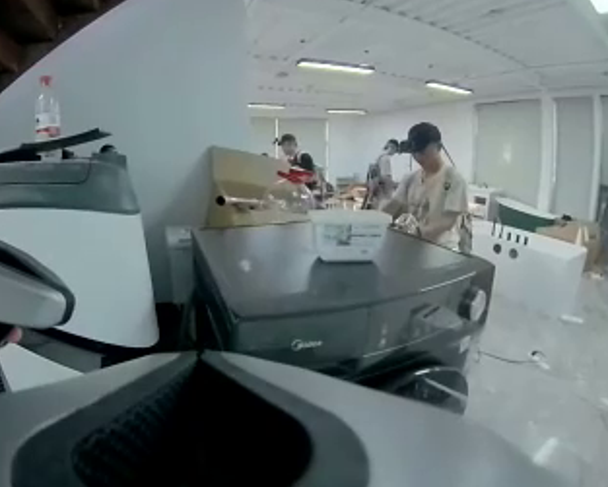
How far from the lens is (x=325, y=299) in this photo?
0.462m

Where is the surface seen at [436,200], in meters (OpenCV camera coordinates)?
(0.716, -0.215, 1.606)

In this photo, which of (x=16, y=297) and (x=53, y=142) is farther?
(x=53, y=142)

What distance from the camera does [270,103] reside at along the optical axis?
4.615m

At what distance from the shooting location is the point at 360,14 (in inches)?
105.58

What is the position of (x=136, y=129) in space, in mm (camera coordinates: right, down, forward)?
(-901, -644, 1362)

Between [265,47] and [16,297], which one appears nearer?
[16,297]

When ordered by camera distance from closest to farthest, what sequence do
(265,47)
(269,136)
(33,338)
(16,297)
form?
1. (16,297)
2. (33,338)
3. (265,47)
4. (269,136)

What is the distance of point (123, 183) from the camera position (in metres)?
0.473

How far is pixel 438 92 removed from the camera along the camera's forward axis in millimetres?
5021

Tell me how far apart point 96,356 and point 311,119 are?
5454 millimetres

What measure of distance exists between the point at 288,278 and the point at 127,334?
1.039ft

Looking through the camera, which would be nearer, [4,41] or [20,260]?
[20,260]

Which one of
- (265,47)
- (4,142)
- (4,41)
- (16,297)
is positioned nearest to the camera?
(16,297)

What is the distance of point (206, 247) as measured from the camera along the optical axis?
0.661 m

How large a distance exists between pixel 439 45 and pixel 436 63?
648mm

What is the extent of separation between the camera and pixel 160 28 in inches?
49.08

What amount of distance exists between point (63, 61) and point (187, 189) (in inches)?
41.17

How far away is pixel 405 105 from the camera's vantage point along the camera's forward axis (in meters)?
5.720

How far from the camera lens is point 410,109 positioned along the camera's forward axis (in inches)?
220.30

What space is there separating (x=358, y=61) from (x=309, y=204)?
376.6 cm

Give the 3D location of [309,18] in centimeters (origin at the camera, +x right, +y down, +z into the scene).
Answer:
(21.1, -238.8, 271.3)

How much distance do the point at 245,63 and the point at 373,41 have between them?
2652 mm
